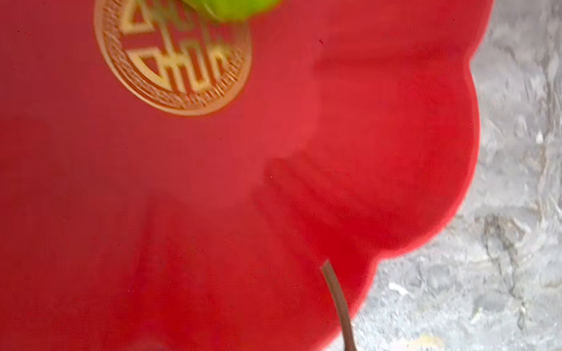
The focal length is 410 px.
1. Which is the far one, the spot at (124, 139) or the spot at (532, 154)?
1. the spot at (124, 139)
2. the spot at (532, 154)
2
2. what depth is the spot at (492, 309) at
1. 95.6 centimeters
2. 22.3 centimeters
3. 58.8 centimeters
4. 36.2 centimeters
2
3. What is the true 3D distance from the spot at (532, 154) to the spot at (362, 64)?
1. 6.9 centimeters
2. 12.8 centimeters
2
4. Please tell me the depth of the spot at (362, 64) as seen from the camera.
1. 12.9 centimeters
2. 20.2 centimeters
2
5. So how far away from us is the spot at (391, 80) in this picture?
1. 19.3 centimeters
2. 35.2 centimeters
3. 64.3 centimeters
1
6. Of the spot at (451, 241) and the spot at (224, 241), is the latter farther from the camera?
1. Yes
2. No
2
